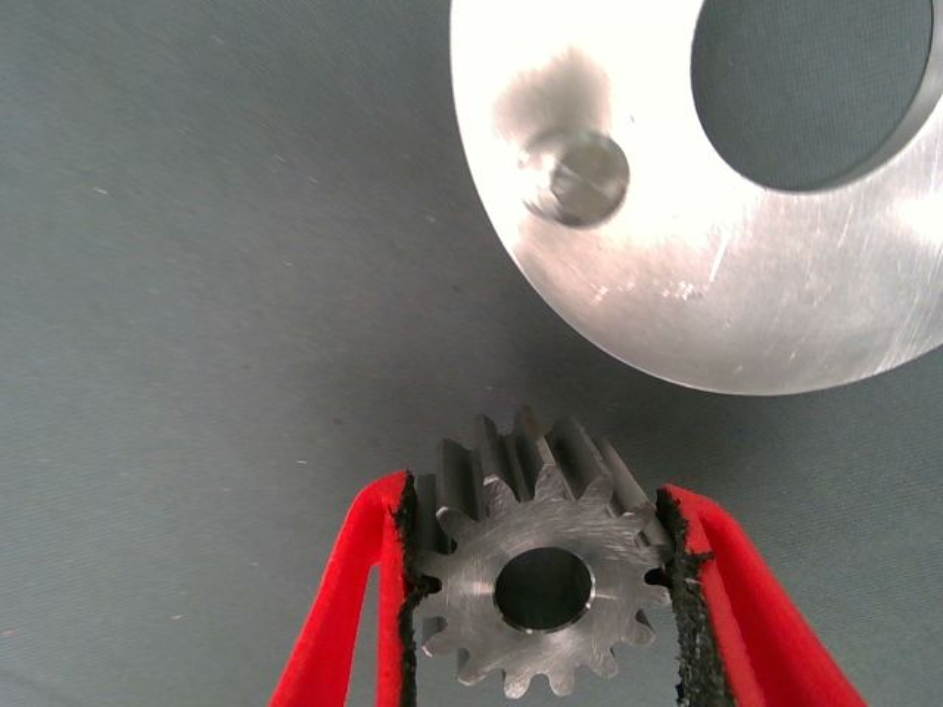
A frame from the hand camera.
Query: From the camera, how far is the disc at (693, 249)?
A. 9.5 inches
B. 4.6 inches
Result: B
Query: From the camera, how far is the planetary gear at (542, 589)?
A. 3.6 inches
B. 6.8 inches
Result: A
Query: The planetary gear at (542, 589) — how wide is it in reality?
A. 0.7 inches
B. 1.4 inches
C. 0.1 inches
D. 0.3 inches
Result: B
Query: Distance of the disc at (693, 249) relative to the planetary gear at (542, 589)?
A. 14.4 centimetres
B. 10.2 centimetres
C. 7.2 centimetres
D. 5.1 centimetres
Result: C
